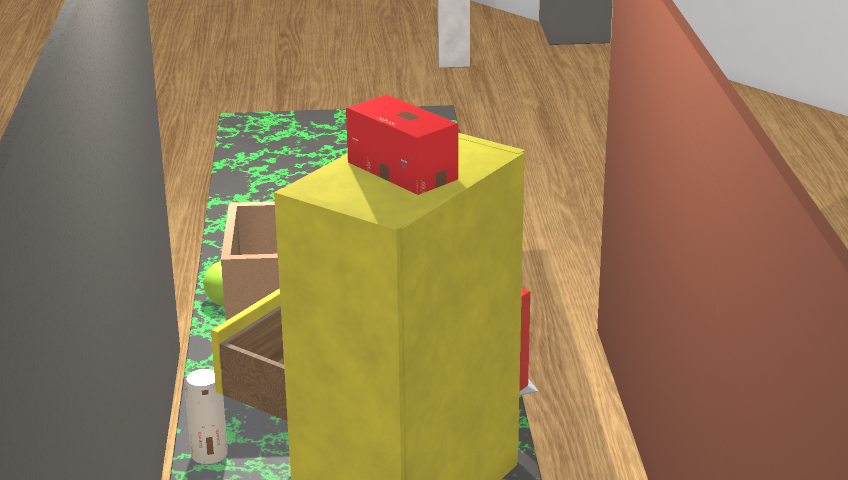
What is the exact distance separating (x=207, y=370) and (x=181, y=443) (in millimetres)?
144

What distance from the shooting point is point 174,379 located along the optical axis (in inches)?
138.52

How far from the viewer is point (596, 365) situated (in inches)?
141.21

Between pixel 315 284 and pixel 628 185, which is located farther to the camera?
pixel 628 185

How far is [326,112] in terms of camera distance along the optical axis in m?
3.394

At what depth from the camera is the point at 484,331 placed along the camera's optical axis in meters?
1.991

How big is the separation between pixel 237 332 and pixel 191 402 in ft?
0.429

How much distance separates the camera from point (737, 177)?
2.378 m

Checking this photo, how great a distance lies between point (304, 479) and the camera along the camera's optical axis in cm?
202.9

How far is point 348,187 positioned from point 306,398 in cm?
29.4

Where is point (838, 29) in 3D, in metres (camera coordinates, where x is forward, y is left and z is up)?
(4.885, -1.336, 0.679)

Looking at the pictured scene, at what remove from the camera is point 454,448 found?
6.579ft

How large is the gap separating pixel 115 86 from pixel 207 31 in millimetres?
3102

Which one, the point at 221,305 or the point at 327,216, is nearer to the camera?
the point at 327,216

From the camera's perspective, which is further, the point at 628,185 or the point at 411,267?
the point at 628,185

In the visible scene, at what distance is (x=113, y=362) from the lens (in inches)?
101.85

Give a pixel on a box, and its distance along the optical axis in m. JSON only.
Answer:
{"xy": [402, 143], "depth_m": 1.834}

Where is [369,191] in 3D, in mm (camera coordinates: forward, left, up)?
(1855, 67, 59)
